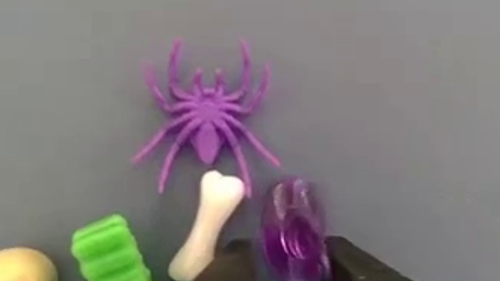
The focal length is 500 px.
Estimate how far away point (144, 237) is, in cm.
10.5
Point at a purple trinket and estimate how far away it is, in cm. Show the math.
Location: (293, 224)
Opposite edges: (261, 236), (323, 229)
Size in the image = sqrt((323 - 261)^2 + (236 - 229)^2) = 62 px
Physical size ≈ 1.3 cm
Distance from the camera = focal length * physical size / size in the image = 500 * 1.3 / 62 = 10.5 cm
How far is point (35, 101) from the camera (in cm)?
10.2
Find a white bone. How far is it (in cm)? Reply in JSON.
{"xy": [221, 188], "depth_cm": 10.3}
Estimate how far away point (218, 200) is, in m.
0.103
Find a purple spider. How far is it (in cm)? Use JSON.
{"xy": [207, 115], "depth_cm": 10.4}
